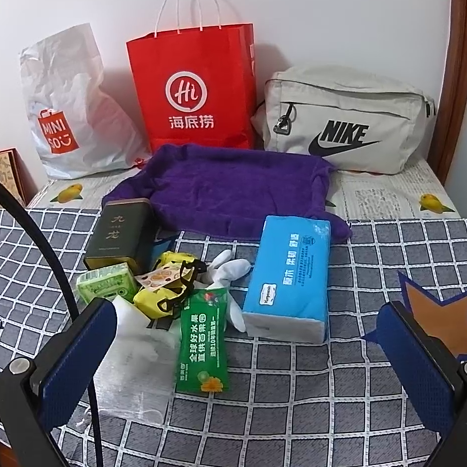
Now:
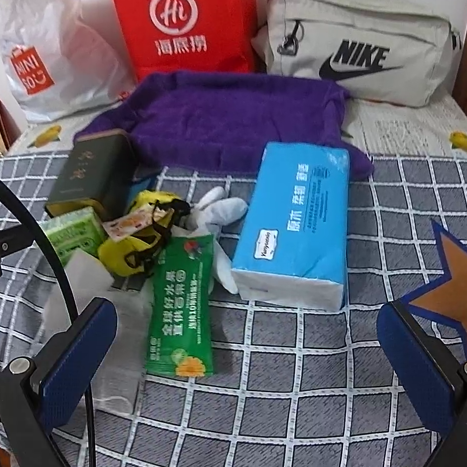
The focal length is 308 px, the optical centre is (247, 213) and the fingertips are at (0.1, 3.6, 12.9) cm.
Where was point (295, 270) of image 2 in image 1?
[289, 312]
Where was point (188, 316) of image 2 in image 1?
[210, 347]
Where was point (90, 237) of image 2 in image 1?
[125, 287]
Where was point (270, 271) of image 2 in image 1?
[271, 313]
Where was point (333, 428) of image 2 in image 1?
[320, 427]
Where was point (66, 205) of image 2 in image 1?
[104, 260]
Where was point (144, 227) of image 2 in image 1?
[173, 281]
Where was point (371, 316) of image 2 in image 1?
[347, 346]
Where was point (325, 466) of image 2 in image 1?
[316, 457]
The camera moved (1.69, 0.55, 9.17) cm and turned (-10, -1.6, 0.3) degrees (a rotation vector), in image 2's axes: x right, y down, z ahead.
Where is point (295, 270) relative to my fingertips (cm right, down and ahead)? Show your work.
In image 1: (289, 312)
Lens distortion: too large to triangulate
Depth by eye ~ 22.1 cm
Right of the camera = (x - centre x) * depth / focal length = (295 - 247) * 22.1 / 308 = 3.4 cm
Down from the camera = (y - centre y) * depth / focal length = (270 - 213) * 22.1 / 308 = 4.1 cm
From the fingertips = (right, down, depth) - fingertips = (3.4, 4.1, 22.1) - (0.1, 3.6, 12.9) = (3.3, 0.5, 9.2) cm
Between the fingers? no
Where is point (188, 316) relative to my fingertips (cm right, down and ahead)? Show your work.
In image 1: (210, 347)
Lens distortion: large, but it mostly cancels out here
With the camera's turn undone = (210, 347) rotated by (10, 1.6, -0.3) degrees = (221, 287)
Disparity in x = 221 - 188 = 33 px
Pixels from centre = 221 - 247 = -26 px
Depth = (focal length * move right - pixels from centre * move ahead) / disparity = (308 * 1.69 - (-26) * 9.17) / 33 = (520.52 - (-238.42)) / 33 = 758.94 / 33 = 23.0 cm
Right of the camera ~ -4.6 cm
Down from the camera ~ 8.1 cm
From the fingertips = (right, down, depth) - fingertips = (-4.6, 8.1, 23.0) - (0.1, 3.6, 12.9) = (-4.7, 4.5, 10.1) cm
Between the fingers? no
